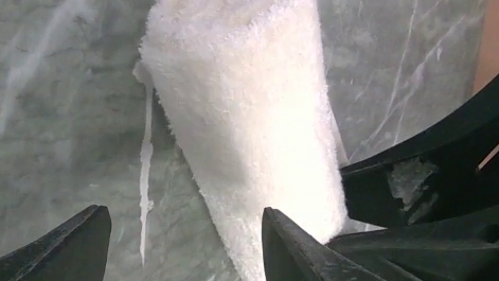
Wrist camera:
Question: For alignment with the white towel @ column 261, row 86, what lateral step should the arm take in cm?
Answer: About 2.6 cm right.

